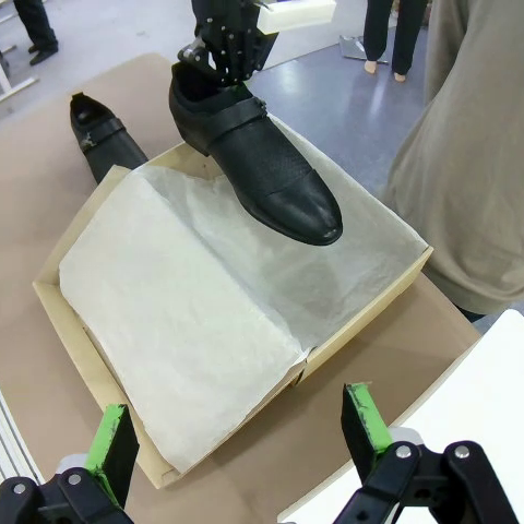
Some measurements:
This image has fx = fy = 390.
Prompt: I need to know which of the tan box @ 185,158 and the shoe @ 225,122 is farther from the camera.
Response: The tan box

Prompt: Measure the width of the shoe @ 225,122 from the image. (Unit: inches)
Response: Around 2.8 in

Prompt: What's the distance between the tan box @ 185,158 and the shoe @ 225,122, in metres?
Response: Around 0.178 m

